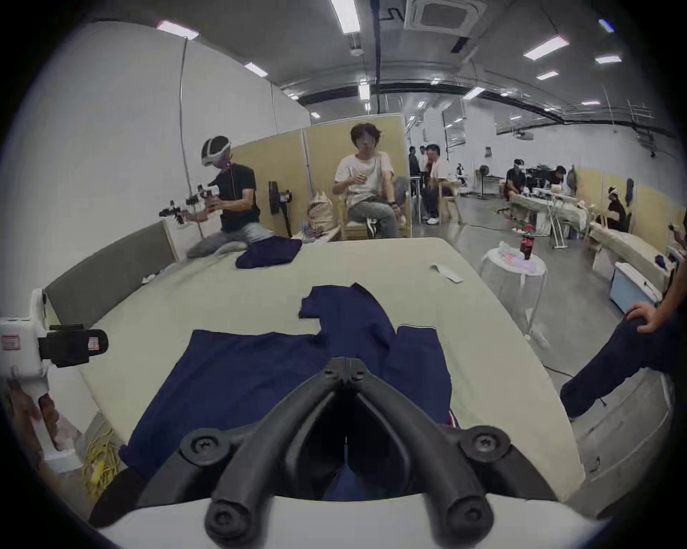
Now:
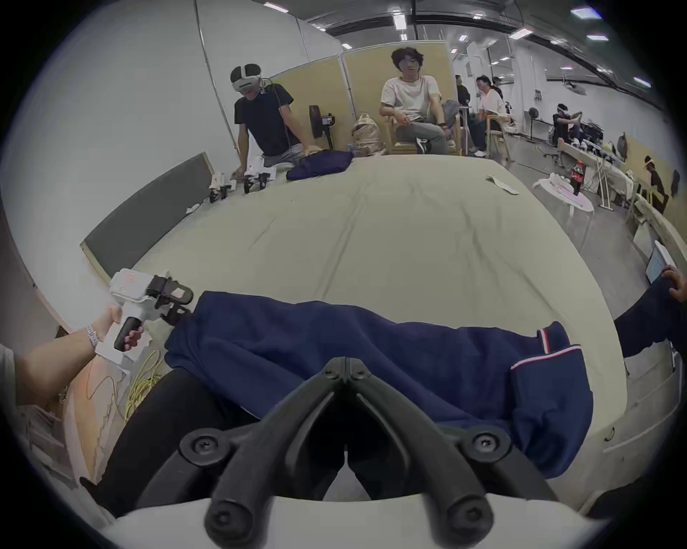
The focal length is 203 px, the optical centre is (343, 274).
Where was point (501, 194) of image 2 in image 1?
[444, 285]
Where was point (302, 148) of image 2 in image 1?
[256, 228]
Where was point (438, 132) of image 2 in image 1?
[387, 212]
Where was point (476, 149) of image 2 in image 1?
[428, 216]
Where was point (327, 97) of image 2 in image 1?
[286, 173]
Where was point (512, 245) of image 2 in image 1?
[448, 355]
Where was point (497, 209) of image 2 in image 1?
[437, 308]
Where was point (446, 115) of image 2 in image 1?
[396, 193]
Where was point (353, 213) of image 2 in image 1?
[287, 324]
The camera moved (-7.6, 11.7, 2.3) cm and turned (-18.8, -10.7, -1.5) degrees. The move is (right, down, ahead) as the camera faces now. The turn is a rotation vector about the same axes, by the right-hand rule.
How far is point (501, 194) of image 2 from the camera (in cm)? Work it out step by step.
In image 1: (444, 285)
Lens distortion: too large to triangulate
Depth by eye ≈ 48.6 cm
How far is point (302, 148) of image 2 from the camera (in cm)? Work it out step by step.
In image 1: (256, 228)
Lens distortion: too large to triangulate
Depth by eye ≈ 124.2 cm
